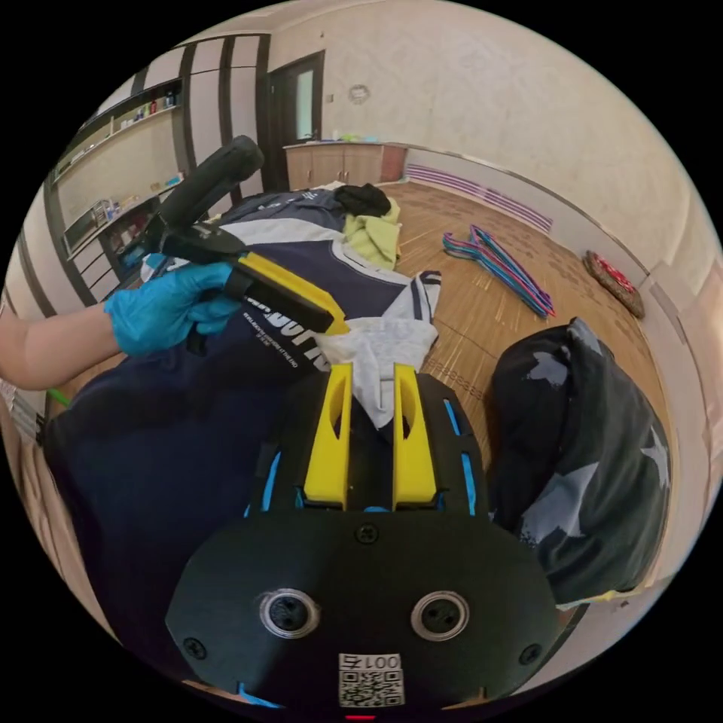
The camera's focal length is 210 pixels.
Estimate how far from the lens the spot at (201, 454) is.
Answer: Around 18.1 centimetres
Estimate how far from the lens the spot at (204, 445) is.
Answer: Around 18.7 centimetres
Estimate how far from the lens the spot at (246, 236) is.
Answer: Around 36.8 centimetres
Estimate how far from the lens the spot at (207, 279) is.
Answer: Around 11.8 centimetres
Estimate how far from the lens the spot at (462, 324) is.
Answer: Around 34.6 centimetres
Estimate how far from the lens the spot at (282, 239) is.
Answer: Around 38.2 centimetres
